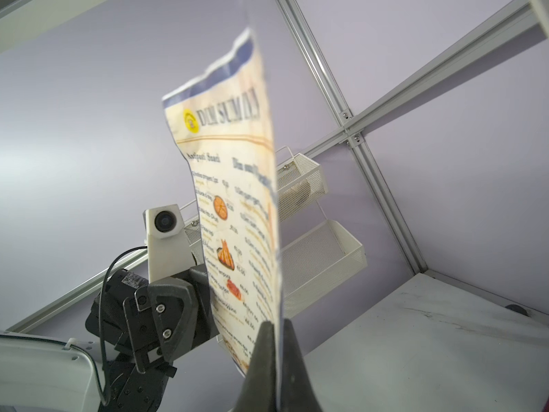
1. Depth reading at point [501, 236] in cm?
approx. 37.6 centimetres
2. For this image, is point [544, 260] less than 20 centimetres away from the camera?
no
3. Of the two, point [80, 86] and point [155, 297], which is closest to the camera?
point [155, 297]
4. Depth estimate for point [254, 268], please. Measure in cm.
approx. 10.1 centimetres
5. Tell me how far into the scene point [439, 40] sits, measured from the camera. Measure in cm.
approx. 31.1 centimetres
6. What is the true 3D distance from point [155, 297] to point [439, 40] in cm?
approx. 44.7 centimetres
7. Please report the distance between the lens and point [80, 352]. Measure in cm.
approx. 26.8 centimetres
